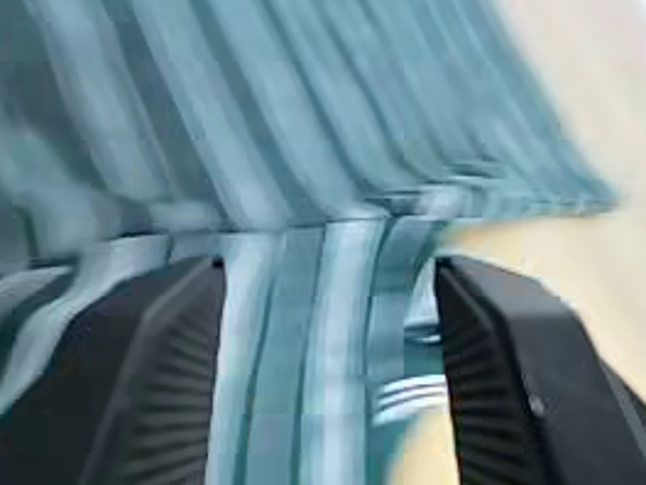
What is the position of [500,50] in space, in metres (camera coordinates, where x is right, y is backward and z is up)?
(0.093, -0.399, 0.102)

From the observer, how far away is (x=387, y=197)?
10.43 inches

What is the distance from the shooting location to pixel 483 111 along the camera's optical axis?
1.161 ft

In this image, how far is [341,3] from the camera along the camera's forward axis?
0.306m

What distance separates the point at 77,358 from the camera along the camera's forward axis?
0.069 m

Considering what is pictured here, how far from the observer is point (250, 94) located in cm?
23.9

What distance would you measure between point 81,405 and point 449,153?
26.5 centimetres

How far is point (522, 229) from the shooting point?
0.333 meters

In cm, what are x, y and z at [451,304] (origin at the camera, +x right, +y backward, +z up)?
(1.5, -9.0, -0.7)

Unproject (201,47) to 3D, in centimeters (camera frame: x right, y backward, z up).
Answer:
(-3.9, -23.2, 6.2)

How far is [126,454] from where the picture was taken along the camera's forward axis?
0.201ft

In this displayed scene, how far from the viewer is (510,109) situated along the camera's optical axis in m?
0.376

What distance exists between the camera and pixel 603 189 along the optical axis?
416 mm
